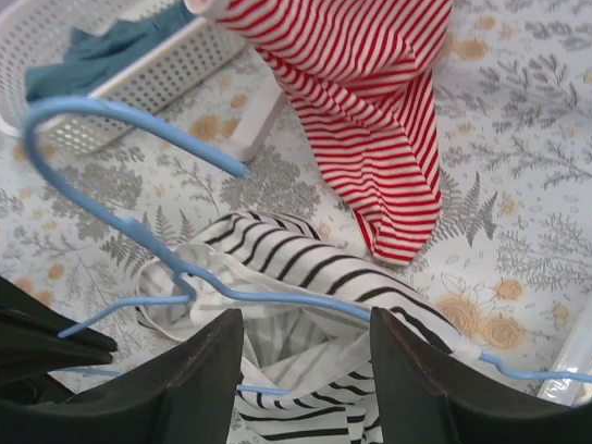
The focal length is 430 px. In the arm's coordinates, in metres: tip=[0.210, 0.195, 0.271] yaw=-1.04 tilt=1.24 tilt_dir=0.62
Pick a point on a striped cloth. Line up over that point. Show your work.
Striped cloth: at (344, 442)
Going straight down, the gripper lands at: (383, 380)
Offset right in the picture ≈ -0.029 m
Offset up in the picture ≈ -0.050 m
Picture right, in the arm's axes = (cos(yaw), sin(yaw)) = (cos(-1.04), sin(-1.04)) = (0.506, -0.862)
Picture up, in the arm's axes = (-sin(yaw), cos(yaw)) = (0.862, 0.506)
Move = offset right * picture right + offset up * picture up = -0.029 * (0.506, -0.862) + (-0.050) * (0.862, 0.506) = (-0.058, 0.000) m
Target = tip + move = (0.210, 0.195) + (-0.058, 0.000) = (0.152, 0.195) m
Distance to move = sqrt((-0.058)^2 + 0.000^2) = 0.058 m
Lined up to begin with (within 0.02 m)? 0.058 >= 0.02, so no
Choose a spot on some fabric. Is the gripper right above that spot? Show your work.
Fabric: at (350, 59)
Going straight down, the gripper lands at: (383, 380)
Offset right in the picture ≈ -0.001 m
Offset up in the picture ≈ 0.252 m
Picture right, in the arm's axes = (cos(yaw), sin(yaw)) = (cos(-1.04), sin(-1.04)) = (0.506, -0.862)
Picture up, in the arm's axes = (-sin(yaw), cos(yaw)) = (0.862, 0.506)
Move = offset right * picture right + offset up * picture up = -0.001 * (0.506, -0.862) + 0.252 * (0.862, 0.506) = (0.217, 0.128) m
Target = tip + move = (0.210, 0.195) + (0.217, 0.128) = (0.427, 0.323) m
Distance to move = sqrt(0.217^2 + 0.128^2) = 0.252 m
Lined up (within 0.02 m)? 0.252 >= 0.02, so no
